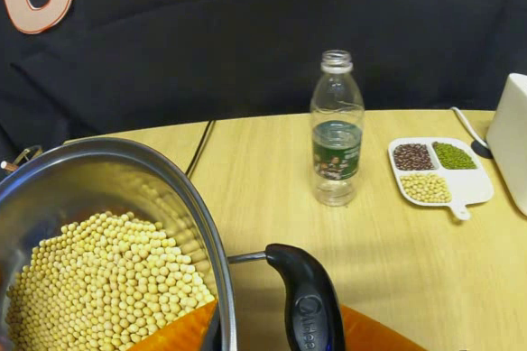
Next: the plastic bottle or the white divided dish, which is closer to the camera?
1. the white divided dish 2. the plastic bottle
2
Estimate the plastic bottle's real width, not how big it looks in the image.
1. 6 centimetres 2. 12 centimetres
1
